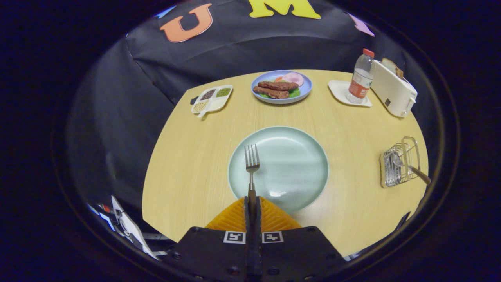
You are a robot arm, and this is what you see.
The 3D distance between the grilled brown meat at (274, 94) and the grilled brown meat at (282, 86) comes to 47 mm.
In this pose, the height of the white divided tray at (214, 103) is 24 mm.
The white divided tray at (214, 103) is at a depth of 435 mm.
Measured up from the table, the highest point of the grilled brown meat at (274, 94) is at 34 mm.
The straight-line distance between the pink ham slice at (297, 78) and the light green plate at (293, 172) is 385 mm.
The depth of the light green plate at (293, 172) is 254 mm.
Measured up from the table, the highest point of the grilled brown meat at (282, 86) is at 41 mm.
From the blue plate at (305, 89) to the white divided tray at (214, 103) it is 331 mm.
